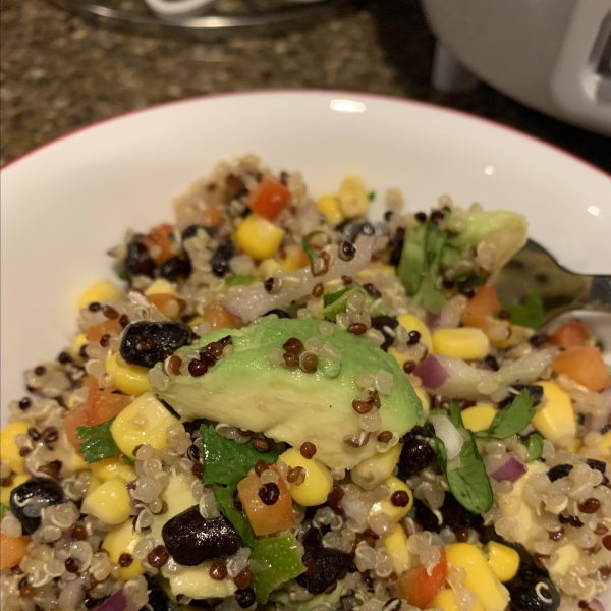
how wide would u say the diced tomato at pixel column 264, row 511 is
0.8 cm
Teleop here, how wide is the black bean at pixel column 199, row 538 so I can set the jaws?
0.9 cm
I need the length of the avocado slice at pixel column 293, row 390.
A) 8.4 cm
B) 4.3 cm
B) 4.3 cm
